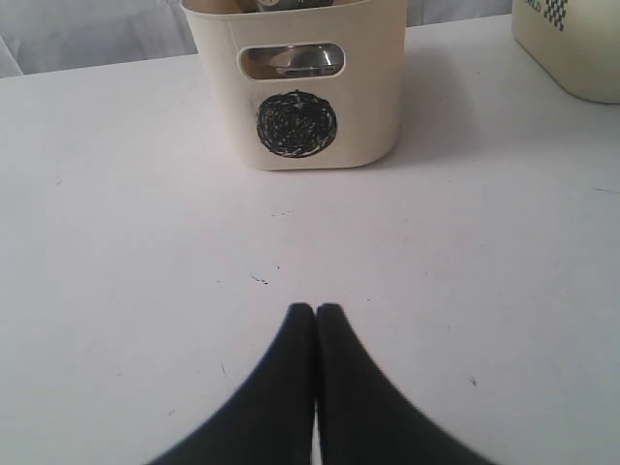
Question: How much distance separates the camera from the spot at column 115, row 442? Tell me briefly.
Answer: 0.251 m.

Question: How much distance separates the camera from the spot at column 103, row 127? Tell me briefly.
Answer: 0.544 m.

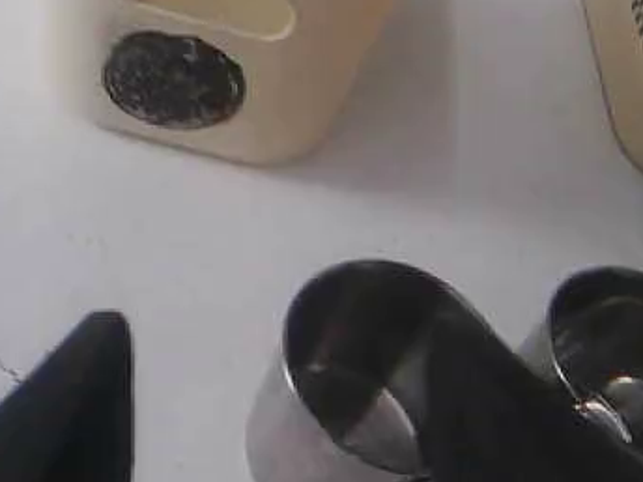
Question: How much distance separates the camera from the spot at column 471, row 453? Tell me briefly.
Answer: 0.119 m.

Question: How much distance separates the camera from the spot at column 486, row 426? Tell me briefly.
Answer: 0.112 m.

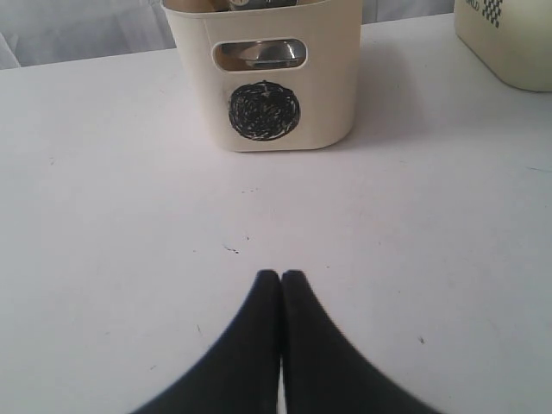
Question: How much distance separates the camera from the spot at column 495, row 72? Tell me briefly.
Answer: 0.499 m.

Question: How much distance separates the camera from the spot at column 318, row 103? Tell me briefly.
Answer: 0.383 m.

